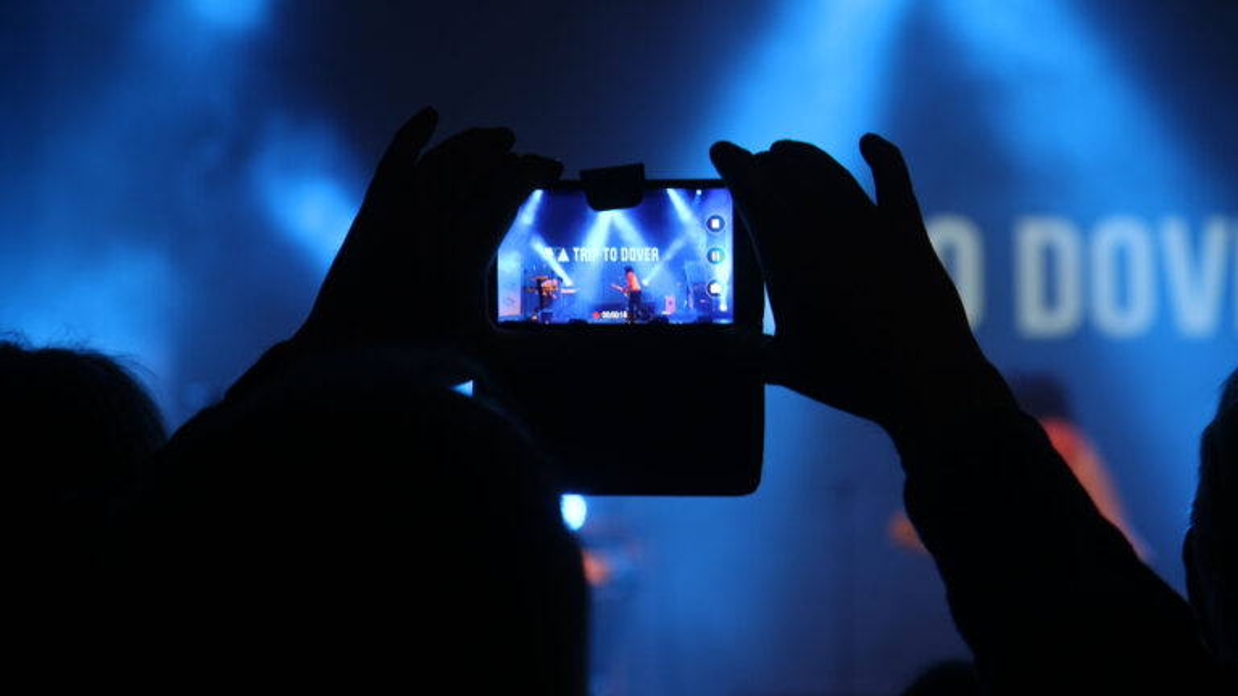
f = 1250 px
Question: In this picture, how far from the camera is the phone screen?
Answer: 637 millimetres

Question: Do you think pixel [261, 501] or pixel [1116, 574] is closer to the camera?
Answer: pixel [261, 501]

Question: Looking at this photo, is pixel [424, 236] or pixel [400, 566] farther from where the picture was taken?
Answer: pixel [424, 236]

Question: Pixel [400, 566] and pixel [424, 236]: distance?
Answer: 246 millimetres

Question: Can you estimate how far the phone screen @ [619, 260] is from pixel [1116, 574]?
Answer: 331 millimetres

